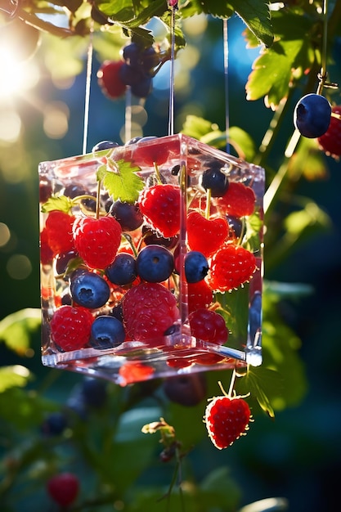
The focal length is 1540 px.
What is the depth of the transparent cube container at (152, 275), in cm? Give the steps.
Endpoints: (155, 136), (154, 378)
Real size ≈ 9.8 cm
Size in the image = √((155 - 154)² + (378 - 136)²) = 242 px
Depth = focal length · real size / size in the image = 1540 · 9.8 / 242 = 62.4 cm
